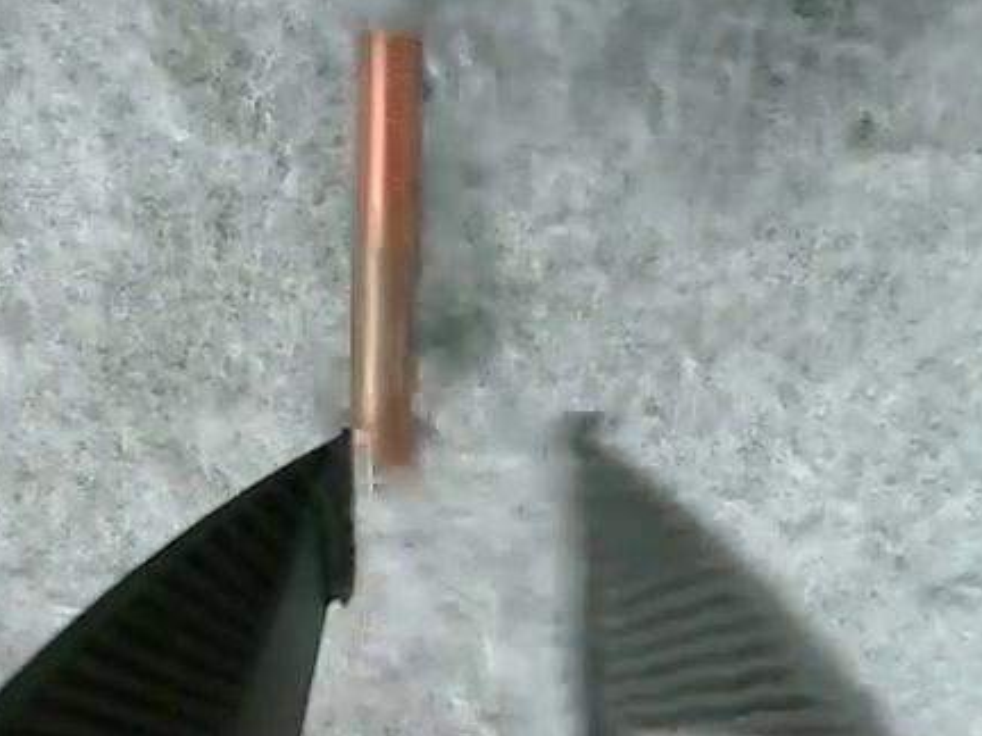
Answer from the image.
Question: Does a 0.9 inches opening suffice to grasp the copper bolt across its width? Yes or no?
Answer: Yes

